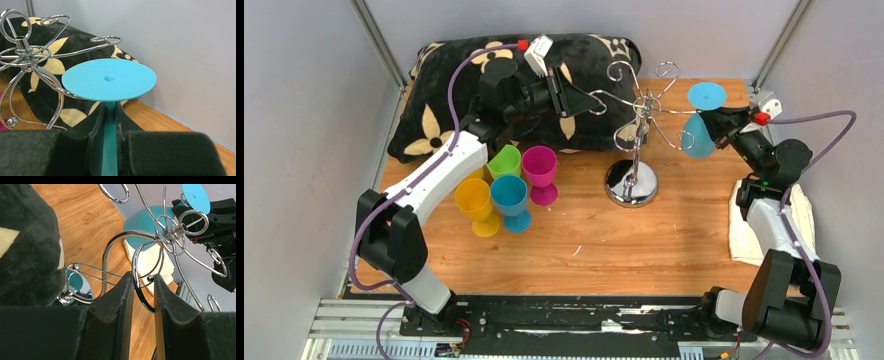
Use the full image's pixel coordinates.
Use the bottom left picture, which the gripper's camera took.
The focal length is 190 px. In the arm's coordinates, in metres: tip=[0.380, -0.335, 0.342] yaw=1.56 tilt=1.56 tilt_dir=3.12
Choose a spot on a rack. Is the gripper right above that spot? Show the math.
Rack: at (173, 230)
Spot straight below the gripper: (24, 343)
Error right in the image ≈ 0.046 m
Error up in the image ≈ 0.087 m
Image right, in the arm's axes = (cos(yaw), sin(yaw)) = (cos(1.56), sin(1.56)) = (0.011, 1.000)
Image up, in the arm's axes = (-sin(yaw), cos(yaw)) = (-1.000, 0.011)
Move = error right · image right + error up · image up = 0.046 · (0.011, 1.000) + 0.087 · (-1.000, 0.011) = (-0.086, 0.047) m
New position = tip + move = (0.380, -0.335) + (-0.086, 0.047) = (0.294, -0.288) m
Distance to move = √((-0.086)² + 0.047²) = 0.098 m
Lined up (within 0.02 m)? 0.098 ≥ 0.02, so no
